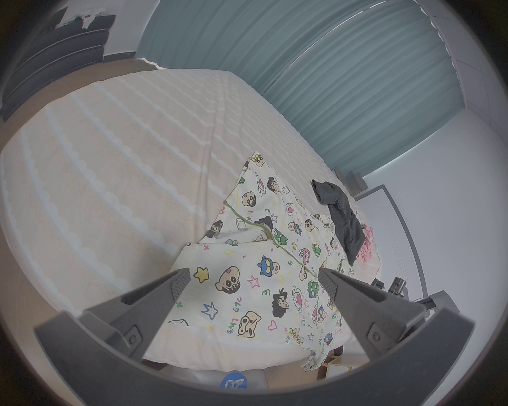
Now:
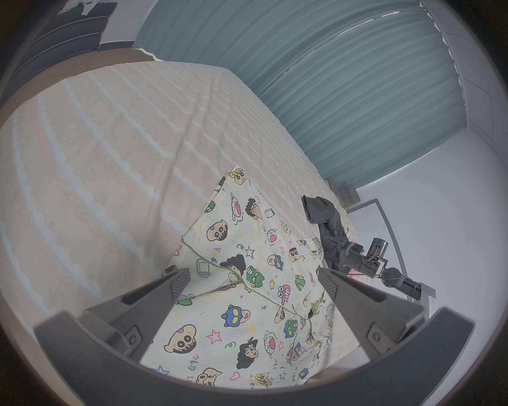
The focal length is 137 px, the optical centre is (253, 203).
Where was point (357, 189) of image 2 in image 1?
[364, 177]
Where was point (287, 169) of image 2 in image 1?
[295, 158]
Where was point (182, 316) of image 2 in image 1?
[229, 256]
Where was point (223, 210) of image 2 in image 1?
[251, 184]
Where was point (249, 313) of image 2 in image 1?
[278, 266]
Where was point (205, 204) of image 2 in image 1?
[237, 179]
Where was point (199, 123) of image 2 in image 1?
[221, 120]
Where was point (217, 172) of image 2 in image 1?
[241, 157]
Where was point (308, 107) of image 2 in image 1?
[309, 101]
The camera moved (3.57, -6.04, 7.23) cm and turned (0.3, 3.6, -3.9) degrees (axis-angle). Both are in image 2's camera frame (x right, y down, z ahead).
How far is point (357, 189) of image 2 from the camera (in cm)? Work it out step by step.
In image 1: (364, 177)
Lens distortion: too large to triangulate
Depth ≈ 162.1 cm
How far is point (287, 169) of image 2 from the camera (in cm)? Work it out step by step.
In image 1: (295, 158)
Lens distortion: small
Corrected for the turn = (295, 158) rotated by (-0.3, -3.6, 3.9) degrees = (289, 162)
Shift in y = 162 - 169 = -7 px, too small to triangulate
Depth ≈ 64.8 cm
